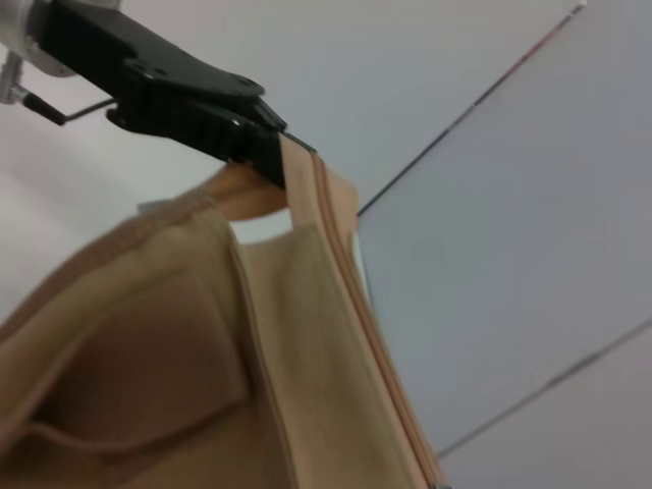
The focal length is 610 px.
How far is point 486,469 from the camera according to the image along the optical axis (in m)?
0.517

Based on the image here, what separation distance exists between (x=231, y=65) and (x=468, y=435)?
48.6cm

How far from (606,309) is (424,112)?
0.373 metres

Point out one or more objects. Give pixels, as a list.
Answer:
- zipper (370,332)

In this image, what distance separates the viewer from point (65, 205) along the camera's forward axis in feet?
1.635

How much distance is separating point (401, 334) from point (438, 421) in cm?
12.3

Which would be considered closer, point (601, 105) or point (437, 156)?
point (601, 105)

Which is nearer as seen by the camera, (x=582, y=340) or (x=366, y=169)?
(x=582, y=340)

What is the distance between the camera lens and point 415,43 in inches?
28.65

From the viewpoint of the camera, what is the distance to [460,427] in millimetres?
555

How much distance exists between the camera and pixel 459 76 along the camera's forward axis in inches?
29.76

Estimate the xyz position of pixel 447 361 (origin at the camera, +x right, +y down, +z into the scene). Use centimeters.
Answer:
(11.3, 11.3, 60.7)

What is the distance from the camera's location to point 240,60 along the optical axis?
0.729m

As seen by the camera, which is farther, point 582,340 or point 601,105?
point 601,105

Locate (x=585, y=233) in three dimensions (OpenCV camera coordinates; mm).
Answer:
(224, -11, 552)

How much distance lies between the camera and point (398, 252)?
0.759 meters

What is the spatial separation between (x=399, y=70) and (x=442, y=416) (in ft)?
1.340

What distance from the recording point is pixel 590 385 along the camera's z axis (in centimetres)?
48.0
